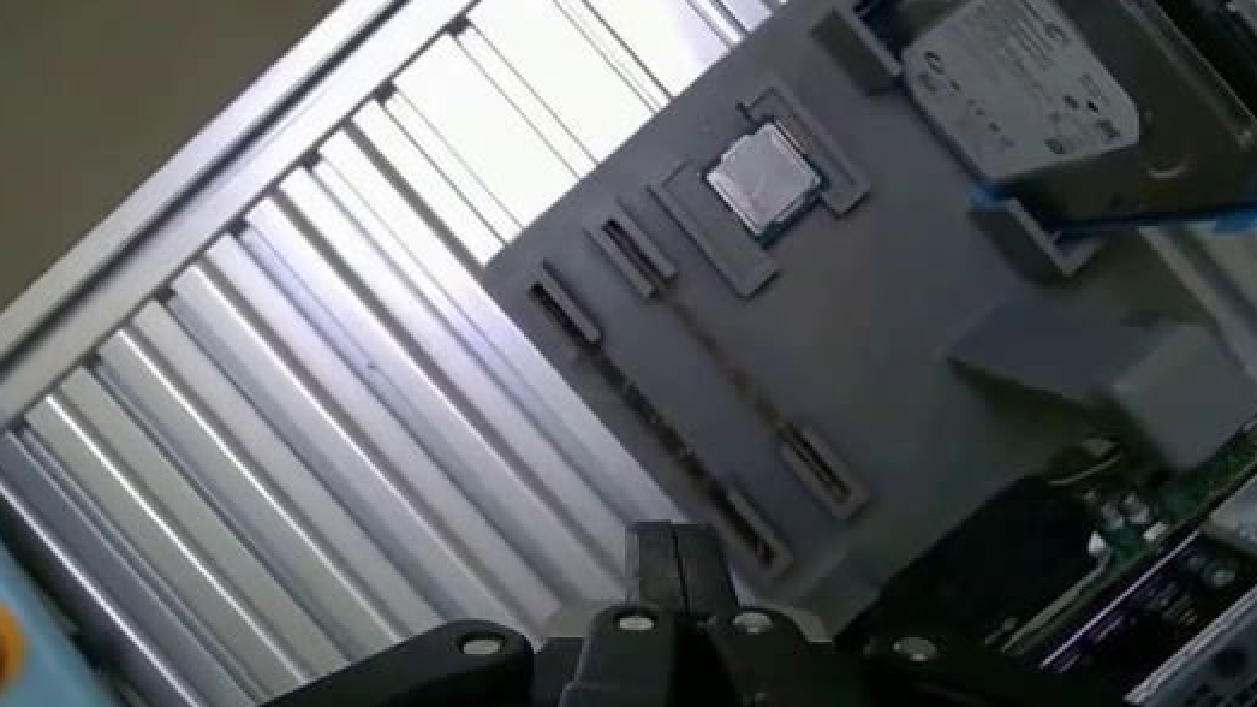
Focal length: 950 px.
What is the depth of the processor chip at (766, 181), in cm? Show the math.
Physical size ≈ 3.6 cm
Opposite edges: (733, 143), (796, 215)
Apparent size = √((796 - 733)² + (215 - 143)²) = 96 px
Depth = focal length × physical size / apparent size = 950 × 3.6 / 96 = 35.6 cm
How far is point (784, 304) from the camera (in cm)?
36.7
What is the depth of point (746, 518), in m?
0.354
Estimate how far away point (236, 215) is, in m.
0.376
